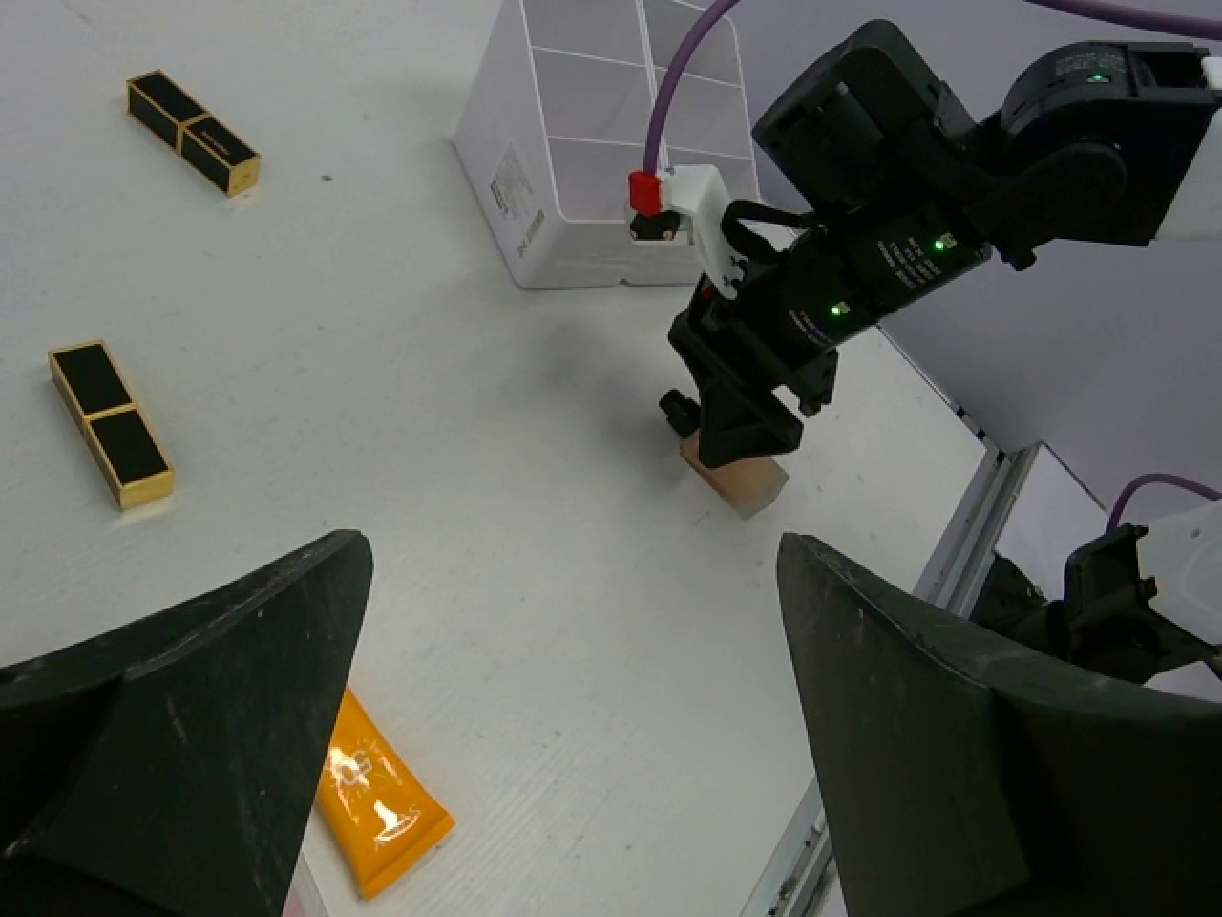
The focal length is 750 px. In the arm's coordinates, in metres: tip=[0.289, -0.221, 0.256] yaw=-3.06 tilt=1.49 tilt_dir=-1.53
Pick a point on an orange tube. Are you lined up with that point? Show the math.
Orange tube: at (382, 812)
Going straight down, the gripper lands at: (340, 766)
Gap right in the picture ≈ 0.021 m
Gap up in the picture ≈ -0.017 m
Picture right, in the arm's axes = (cos(yaw), sin(yaw)) = (cos(-3.06), sin(-3.06)) = (-0.997, -0.082)
Picture up, in the arm's axes = (-sin(yaw), cos(yaw)) = (0.082, -0.997)
Move = gap right · picture right + gap up · picture up = 0.021 · (-0.997, -0.082) + (-0.017) · (0.082, -0.997) = (-0.022, 0.015) m
Goal = tip + move = (0.289, -0.221) + (-0.022, 0.015) = (0.267, -0.206) m
Distance to move = √((-0.022)² + 0.015²) = 0.027 m
Lined up (within 0.02 m)? 0.027 ≥ 0.02, so no
